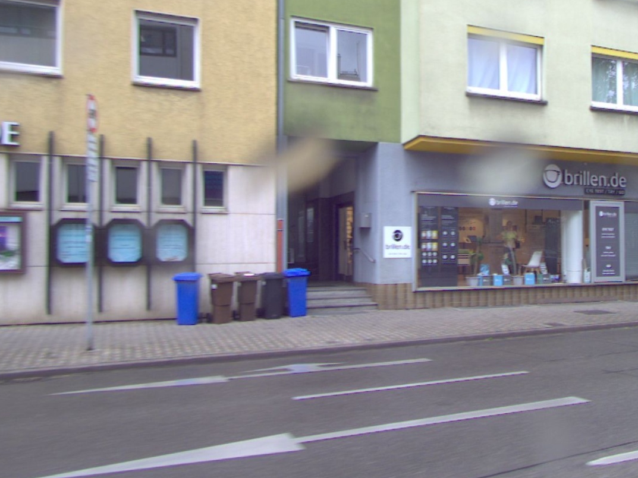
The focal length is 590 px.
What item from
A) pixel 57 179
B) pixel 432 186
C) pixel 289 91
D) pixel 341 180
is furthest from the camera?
pixel 341 180

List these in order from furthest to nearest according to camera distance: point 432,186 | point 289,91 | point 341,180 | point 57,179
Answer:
point 341,180, point 432,186, point 289,91, point 57,179

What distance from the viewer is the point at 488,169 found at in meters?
14.4

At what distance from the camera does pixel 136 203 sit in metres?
12.4

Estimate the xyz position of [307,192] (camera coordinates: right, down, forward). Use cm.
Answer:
(-31, -145, 1884)

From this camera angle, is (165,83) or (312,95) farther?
(312,95)

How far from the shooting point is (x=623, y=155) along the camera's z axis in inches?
593

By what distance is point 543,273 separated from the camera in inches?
583

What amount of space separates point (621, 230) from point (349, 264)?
7.83 metres

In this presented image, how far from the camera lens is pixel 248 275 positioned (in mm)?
12103

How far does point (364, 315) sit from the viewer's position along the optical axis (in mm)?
12295

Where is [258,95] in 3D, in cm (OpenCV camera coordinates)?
(-125, -297, 1277)

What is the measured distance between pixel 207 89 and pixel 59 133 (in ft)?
9.40

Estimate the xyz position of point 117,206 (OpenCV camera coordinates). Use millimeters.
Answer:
(-3906, -611, 12128)

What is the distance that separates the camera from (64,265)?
11866 mm

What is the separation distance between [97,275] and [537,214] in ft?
55.0

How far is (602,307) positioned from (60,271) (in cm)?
1151

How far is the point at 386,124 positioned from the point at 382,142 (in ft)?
1.49

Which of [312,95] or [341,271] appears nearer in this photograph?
[312,95]

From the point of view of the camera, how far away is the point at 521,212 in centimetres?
2242

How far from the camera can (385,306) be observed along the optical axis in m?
13.3

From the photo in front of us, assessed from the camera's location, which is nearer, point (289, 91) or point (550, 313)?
point (550, 313)

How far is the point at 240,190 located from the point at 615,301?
957 centimetres
